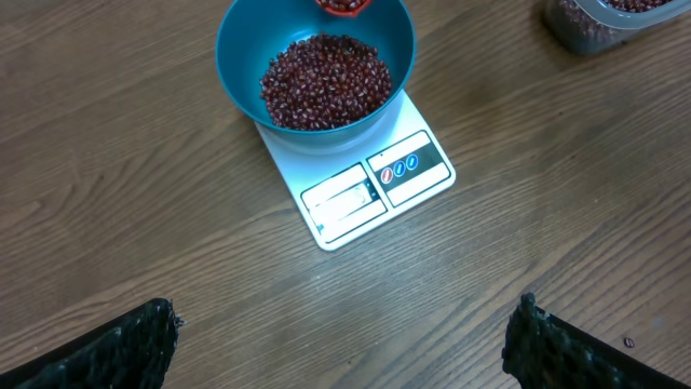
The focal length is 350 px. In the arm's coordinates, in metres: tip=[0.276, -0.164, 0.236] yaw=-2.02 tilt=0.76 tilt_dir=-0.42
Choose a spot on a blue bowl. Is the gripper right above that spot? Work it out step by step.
Blue bowl: pixel (265, 25)
Going straight down, the gripper lands at: (350, 310)
Gap right in the image ≈ -0.083 m
Gap up in the image ≈ 0.261 m
Image right, in the arm's axes = (cos(yaw), sin(yaw)) = (cos(-2.02), sin(-2.02)) = (-0.434, -0.901)
Image up, in the arm's axes = (-sin(yaw), cos(yaw)) = (0.901, -0.434)
Move = gap right × image right + gap up × image up = -0.083 × (-0.434, -0.901) + 0.261 × (0.901, -0.434) = (0.271, -0.038) m
New position = tip + move = (0.276, -0.164) + (0.271, -0.038) = (0.547, -0.202) m
Length of the move = √(0.271² + (-0.038)²) = 0.274 m
Lined up (within 0.02 m)? 0.274 ≥ 0.02, so no
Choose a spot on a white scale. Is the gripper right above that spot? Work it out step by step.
White scale: pixel (358, 179)
Going straight down, the gripper lands at: (350, 310)
Gap right in the image ≈ 0.008 m
Gap up in the image ≈ 0.122 m
Image right, in the arm's axes = (cos(yaw), sin(yaw)) = (cos(-2.02), sin(-2.02)) = (-0.434, -0.901)
Image up, in the arm's axes = (-sin(yaw), cos(yaw)) = (0.901, -0.434)
Move = gap right × image right + gap up × image up = 0.008 × (-0.434, -0.901) + 0.122 × (0.901, -0.434) = (0.106, -0.060) m
New position = tip + move = (0.276, -0.164) + (0.106, -0.060) = (0.382, -0.224) m
Length of the move = √(0.106² + (-0.060)²) = 0.122 m
Lined up (within 0.02 m)? 0.122 ≥ 0.02, so no
